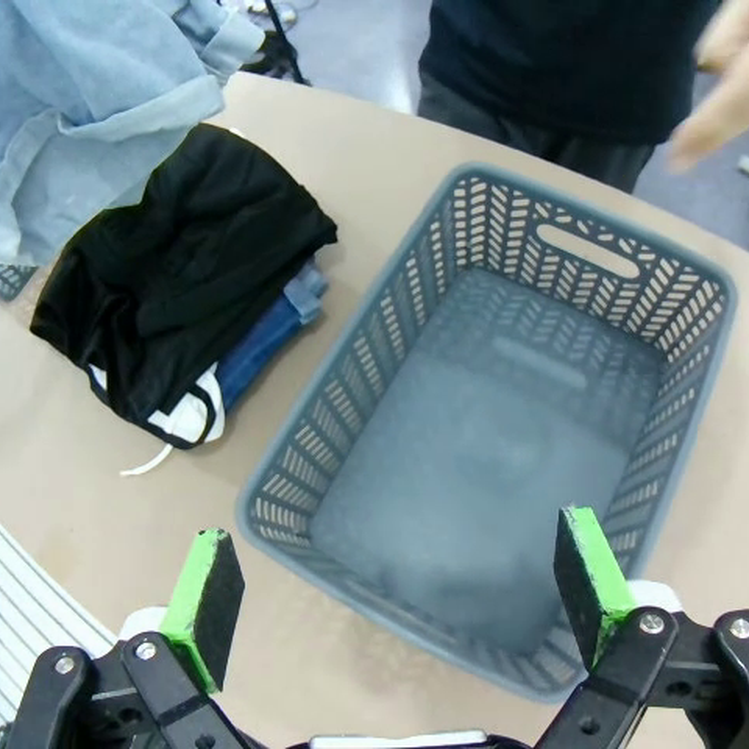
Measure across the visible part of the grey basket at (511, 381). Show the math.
True size: about 22.1 cm
Edges: (345, 331), (665, 512)
Apparent size = sqrt((665 - 345)^2 + (512 - 331)^2) = 368 px
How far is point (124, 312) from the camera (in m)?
0.429
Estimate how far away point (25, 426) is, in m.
0.472
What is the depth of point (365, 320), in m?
0.359
